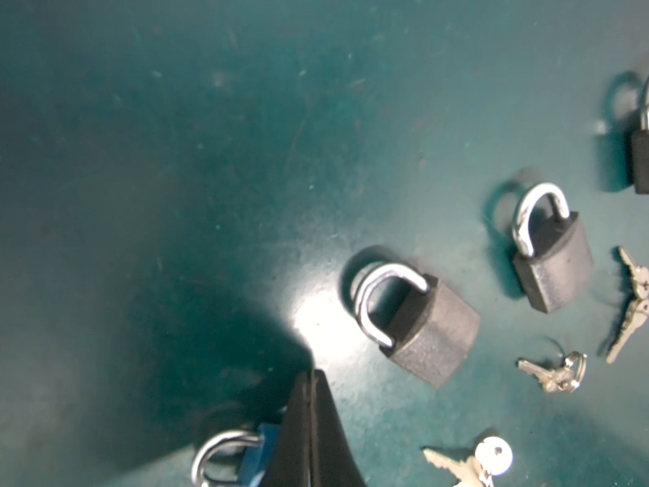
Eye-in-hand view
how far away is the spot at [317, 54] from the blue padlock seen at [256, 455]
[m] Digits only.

0.121

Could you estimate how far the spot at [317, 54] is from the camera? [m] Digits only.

0.079

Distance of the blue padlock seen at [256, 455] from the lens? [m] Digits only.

0.092

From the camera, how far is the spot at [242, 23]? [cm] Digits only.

7.0

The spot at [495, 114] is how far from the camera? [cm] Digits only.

10.6

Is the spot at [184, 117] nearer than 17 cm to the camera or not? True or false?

True

